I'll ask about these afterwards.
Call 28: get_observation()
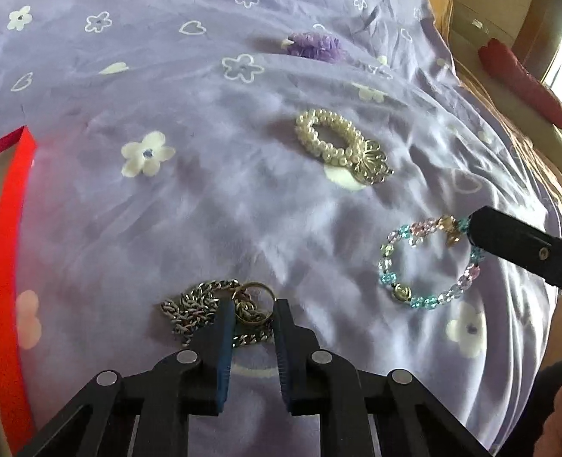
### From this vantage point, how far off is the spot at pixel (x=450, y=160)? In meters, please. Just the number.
0.247

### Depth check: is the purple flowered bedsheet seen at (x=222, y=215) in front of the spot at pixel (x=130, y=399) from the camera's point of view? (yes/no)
no

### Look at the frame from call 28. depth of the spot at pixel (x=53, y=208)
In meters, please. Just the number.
0.134

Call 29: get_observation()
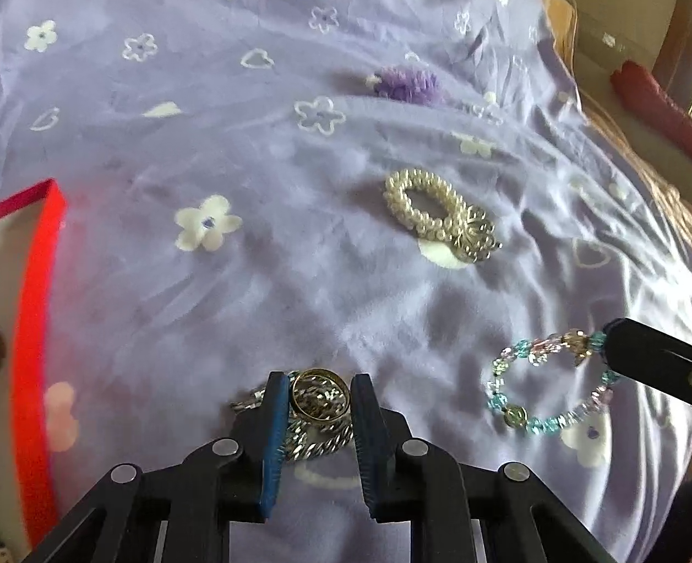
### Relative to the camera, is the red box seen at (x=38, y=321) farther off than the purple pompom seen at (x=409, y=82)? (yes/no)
no

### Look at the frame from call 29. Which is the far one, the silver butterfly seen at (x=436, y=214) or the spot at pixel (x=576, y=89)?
spot at pixel (x=576, y=89)

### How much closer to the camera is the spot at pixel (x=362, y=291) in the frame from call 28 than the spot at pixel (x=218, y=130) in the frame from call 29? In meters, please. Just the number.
0.095

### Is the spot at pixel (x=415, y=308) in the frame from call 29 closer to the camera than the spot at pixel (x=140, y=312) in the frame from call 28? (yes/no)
no

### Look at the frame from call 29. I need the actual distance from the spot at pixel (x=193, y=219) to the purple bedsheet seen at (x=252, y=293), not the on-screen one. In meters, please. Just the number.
0.068

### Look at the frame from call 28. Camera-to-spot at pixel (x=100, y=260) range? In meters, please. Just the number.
0.125

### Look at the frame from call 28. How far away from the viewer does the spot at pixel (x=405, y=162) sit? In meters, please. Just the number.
0.223

